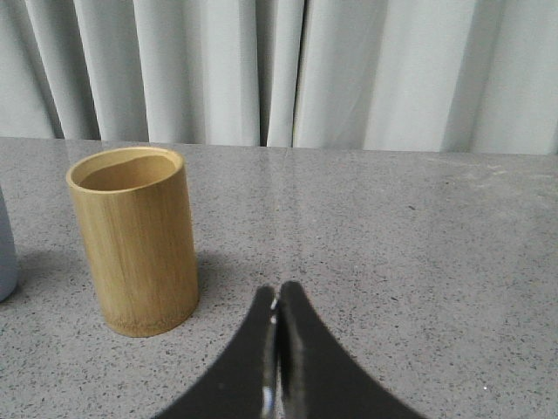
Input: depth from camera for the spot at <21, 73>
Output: About 69 centimeters.
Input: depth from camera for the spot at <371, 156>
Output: About 66 centimeters.
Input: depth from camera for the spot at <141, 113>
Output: About 74 centimeters.
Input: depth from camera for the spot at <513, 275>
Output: About 41 centimeters.
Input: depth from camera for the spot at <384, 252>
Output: About 44 centimeters.
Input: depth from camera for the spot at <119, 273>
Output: About 31 centimeters.
